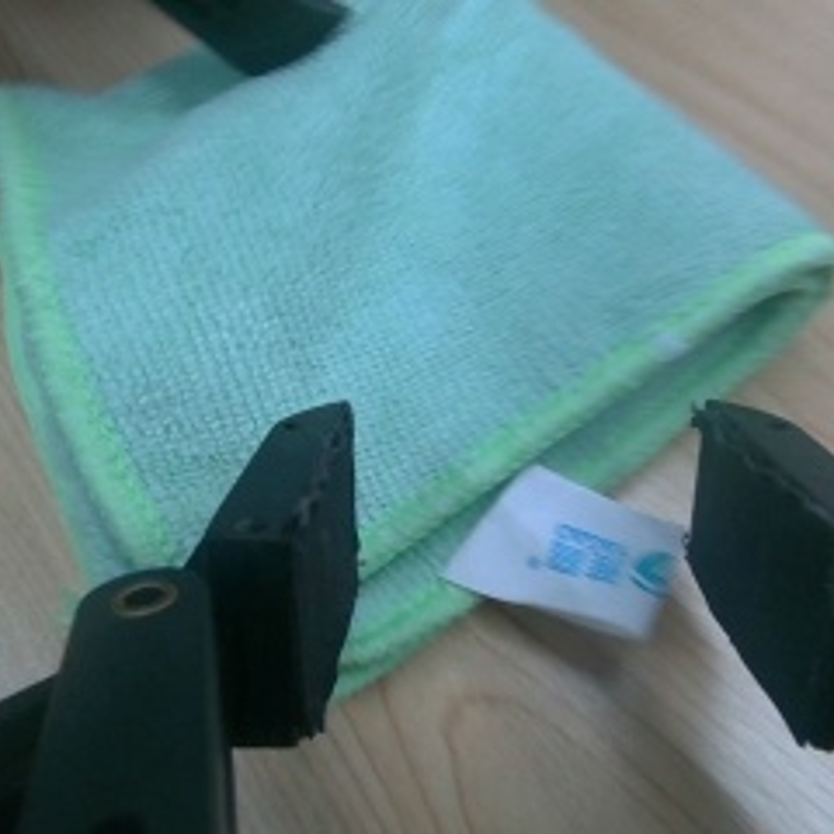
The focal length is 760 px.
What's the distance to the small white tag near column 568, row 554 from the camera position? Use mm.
114 mm
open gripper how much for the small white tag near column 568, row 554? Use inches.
1.2 in
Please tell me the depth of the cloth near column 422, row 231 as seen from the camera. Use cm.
12.8 cm
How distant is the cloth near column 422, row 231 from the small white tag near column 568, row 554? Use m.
0.059 m
